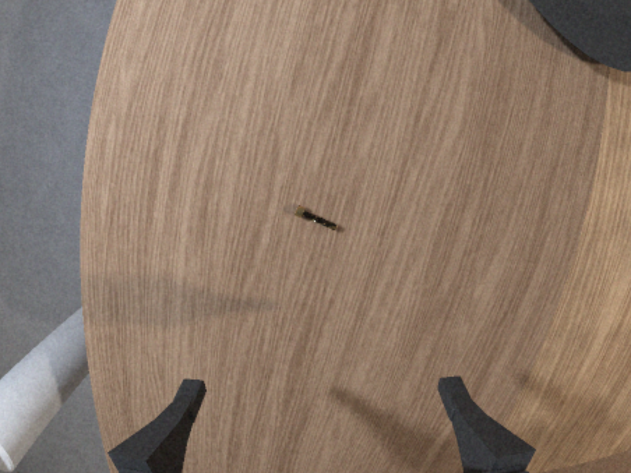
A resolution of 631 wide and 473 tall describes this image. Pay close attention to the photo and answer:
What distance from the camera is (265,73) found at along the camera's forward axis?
0.580 ft

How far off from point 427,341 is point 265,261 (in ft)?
0.377

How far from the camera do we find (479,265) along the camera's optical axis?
0.673 ft

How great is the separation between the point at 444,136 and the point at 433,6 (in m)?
0.075

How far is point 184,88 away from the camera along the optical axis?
17.9 centimetres

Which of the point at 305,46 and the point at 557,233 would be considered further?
the point at 557,233

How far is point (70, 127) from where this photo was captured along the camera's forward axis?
3.128 feet

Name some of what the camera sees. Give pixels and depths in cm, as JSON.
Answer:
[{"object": "bolt", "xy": [314, 218], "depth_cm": 19.4}]

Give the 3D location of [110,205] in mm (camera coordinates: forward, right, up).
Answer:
(197, -125, 19)

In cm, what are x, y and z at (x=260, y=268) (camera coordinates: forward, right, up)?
(20.6, -3.2, -1.8)

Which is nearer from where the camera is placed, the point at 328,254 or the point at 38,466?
the point at 328,254

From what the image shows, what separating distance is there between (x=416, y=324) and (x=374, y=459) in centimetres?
13.1

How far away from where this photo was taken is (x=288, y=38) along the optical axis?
172 millimetres

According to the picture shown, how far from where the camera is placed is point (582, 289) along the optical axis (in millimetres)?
210

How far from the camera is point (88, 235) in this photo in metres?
0.202

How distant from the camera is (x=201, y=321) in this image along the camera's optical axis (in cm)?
21.7

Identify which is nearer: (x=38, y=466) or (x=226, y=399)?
(x=226, y=399)

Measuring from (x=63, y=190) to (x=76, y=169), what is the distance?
3.67 inches
